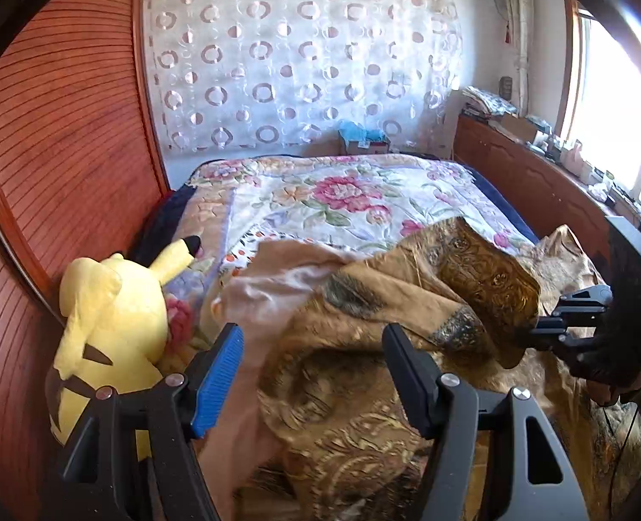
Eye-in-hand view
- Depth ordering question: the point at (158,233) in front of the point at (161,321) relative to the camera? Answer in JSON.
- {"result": false}
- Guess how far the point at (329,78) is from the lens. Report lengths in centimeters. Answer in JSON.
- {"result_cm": 146.8}
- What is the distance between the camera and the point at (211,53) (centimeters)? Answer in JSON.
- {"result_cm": 118.2}
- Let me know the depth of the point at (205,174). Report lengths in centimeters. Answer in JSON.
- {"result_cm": 101.9}
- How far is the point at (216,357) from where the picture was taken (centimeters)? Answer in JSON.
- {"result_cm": 8.9}
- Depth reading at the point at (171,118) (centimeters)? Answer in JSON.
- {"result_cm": 142.4}
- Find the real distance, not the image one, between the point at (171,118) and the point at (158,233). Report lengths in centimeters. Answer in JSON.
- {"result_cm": 133.9}
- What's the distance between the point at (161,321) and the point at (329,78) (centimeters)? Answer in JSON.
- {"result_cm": 175.7}
